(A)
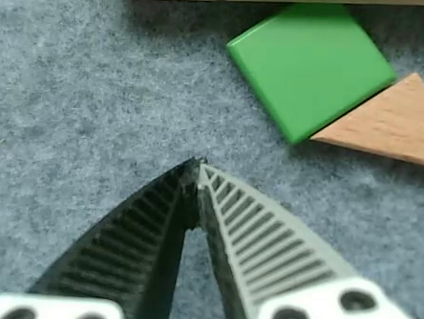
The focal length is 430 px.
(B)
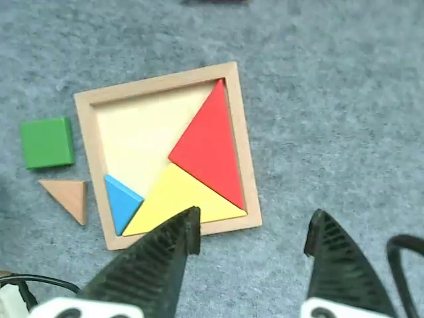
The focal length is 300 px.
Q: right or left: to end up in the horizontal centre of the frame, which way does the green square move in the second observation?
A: right
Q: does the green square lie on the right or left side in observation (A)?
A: right
